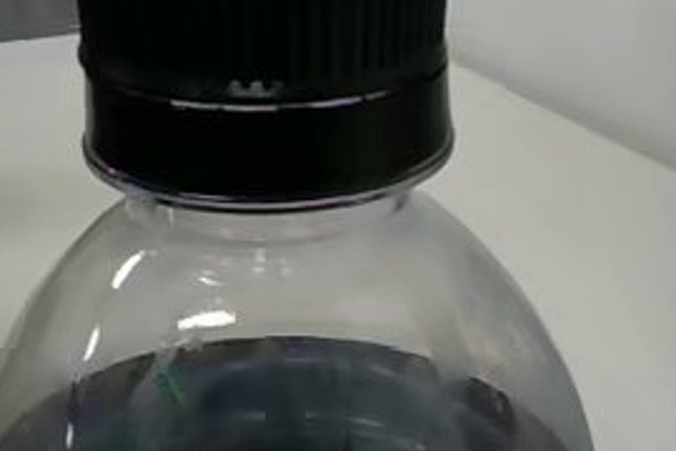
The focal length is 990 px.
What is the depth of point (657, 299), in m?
0.39
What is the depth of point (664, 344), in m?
0.36
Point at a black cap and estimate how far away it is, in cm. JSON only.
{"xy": [216, 28], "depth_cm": 7.4}
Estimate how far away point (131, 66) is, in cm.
8.0
